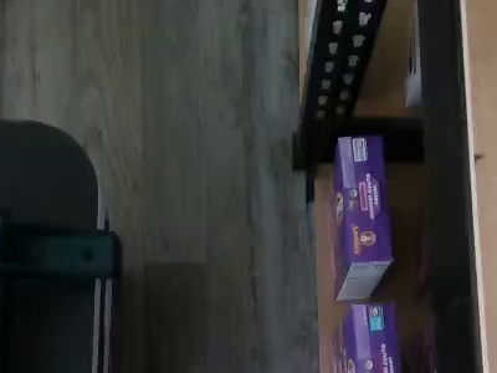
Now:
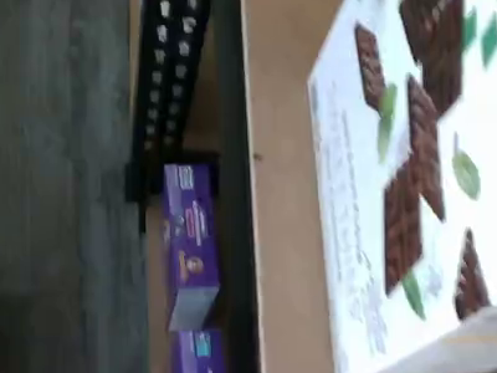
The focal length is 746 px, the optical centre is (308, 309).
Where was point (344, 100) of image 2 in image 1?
out of view
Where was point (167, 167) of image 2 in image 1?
[340, 139]
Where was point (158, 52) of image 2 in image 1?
[336, 23]
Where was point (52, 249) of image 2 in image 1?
[226, 219]
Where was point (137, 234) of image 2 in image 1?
[304, 203]
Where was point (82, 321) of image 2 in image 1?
[254, 289]
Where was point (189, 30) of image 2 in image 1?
[370, 0]
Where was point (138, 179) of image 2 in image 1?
[307, 149]
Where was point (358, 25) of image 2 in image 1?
out of view
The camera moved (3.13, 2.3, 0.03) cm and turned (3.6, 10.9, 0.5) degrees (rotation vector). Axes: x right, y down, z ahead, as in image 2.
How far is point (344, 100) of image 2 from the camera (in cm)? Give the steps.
Match in image 1: out of view, so can't triangulate
Estimated depth ≈ 28.5 cm
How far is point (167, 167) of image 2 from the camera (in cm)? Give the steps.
Match in image 1: (340, 139)
Lens distortion: small
With the camera's turn undone = (340, 139) rotated by (-3.6, -10.9, -0.5) degrees = (196, 187)
Disparity in x = 196 - 167 = 29 px
Pixels from centre = 196 - 308 = -112 px
Depth = (focal length * move right - pixels from centre * move ahead) / disparity = (746 * 3.13 - (-112) * 0.03) / 29 = (2334.98 - (-3.36)) / 29 = 2338.34 / 29 = 80.6 cm
